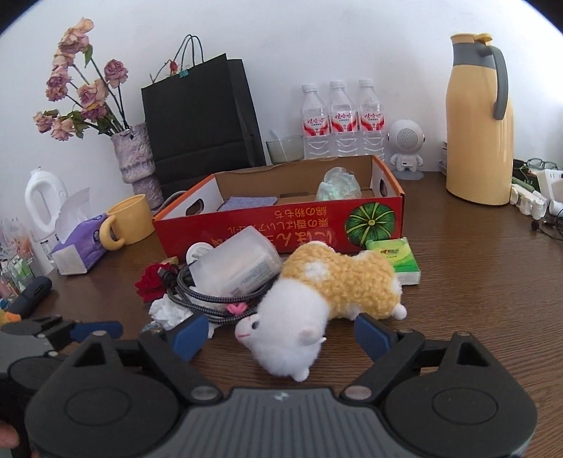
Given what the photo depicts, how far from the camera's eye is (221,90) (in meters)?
0.45

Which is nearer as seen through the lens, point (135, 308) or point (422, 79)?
point (135, 308)

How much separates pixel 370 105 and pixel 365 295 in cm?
47.0

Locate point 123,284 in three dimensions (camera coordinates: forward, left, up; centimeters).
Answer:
(34.5, 24.3, -4.5)

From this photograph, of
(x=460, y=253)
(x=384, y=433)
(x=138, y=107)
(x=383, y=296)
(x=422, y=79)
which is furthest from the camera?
(x=138, y=107)

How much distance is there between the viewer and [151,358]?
69 millimetres

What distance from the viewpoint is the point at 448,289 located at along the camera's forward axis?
0.23m

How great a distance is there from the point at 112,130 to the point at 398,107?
2.464 ft

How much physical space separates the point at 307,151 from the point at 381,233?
34.3 centimetres

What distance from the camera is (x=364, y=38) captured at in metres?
0.42

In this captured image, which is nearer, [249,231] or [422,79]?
[249,231]

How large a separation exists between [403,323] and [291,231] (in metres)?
0.17

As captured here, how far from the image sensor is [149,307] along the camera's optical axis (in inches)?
11.32

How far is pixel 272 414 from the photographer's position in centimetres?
4.9

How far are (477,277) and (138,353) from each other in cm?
30.3

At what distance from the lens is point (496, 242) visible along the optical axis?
26.8 centimetres

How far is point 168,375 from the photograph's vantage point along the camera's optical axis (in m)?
0.06

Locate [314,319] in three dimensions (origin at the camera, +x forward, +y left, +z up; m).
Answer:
(0.176, -0.022, -0.044)

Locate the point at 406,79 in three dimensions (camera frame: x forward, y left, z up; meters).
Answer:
(0.452, -0.285, 0.402)

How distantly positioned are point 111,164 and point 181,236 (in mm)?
644

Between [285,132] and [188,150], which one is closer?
[188,150]

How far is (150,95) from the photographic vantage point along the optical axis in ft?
1.60

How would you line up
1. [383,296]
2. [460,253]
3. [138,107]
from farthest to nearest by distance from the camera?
1. [138,107]
2. [460,253]
3. [383,296]
